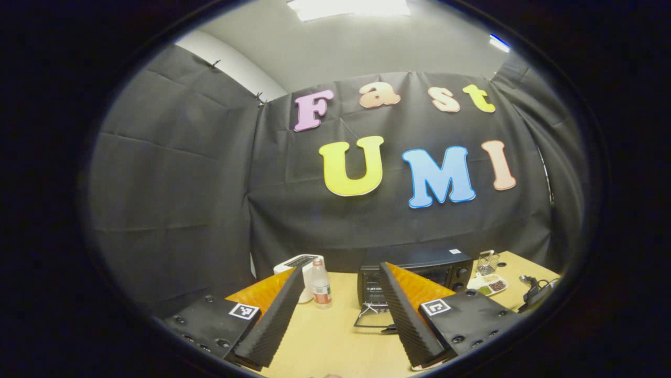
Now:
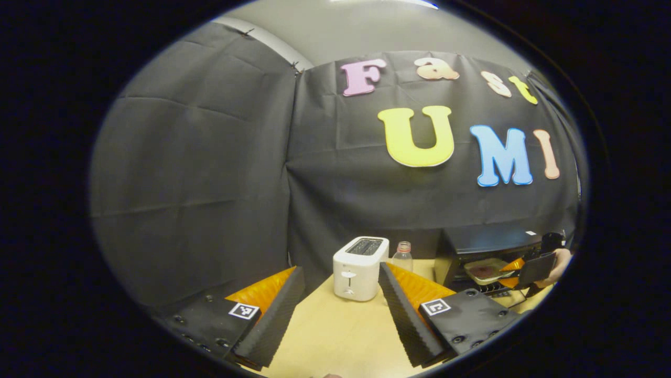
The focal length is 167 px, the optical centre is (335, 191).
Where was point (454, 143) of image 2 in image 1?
[383, 172]
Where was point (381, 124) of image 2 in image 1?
[321, 159]
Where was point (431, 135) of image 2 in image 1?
[363, 166]
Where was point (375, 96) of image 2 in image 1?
[320, 130]
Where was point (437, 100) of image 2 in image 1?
[374, 129]
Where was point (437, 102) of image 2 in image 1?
[373, 132]
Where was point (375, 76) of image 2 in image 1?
[322, 110]
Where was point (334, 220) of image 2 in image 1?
[286, 241]
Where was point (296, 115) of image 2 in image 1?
[255, 149]
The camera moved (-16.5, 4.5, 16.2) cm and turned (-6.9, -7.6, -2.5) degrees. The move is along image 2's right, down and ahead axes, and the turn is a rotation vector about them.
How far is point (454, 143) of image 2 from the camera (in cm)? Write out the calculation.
Same point in image 1: (383, 172)
Lens distortion: too large to triangulate
Depth by eye ~ 56.7 cm
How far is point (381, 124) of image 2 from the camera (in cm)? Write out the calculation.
Same point in image 1: (321, 159)
Lens distortion: too large to triangulate
Depth by eye ~ 72.3 cm
